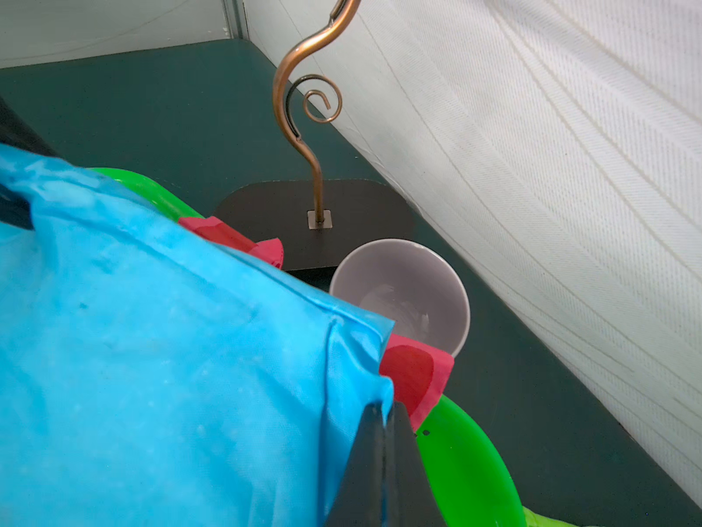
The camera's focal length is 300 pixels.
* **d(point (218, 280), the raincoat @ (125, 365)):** 45 millimeters
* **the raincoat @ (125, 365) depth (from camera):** 117 millimeters
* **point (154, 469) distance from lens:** 106 millimeters
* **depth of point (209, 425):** 108 millimeters
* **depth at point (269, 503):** 98 millimeters
